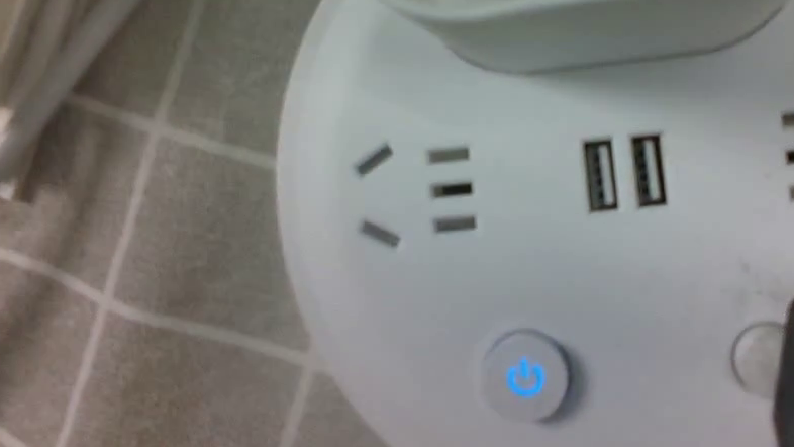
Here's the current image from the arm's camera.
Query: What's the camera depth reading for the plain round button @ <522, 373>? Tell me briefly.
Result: The plain round button @ <522, 373> sits about 16.1 cm away.
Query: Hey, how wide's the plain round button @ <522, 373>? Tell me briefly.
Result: 1.5 cm or so.
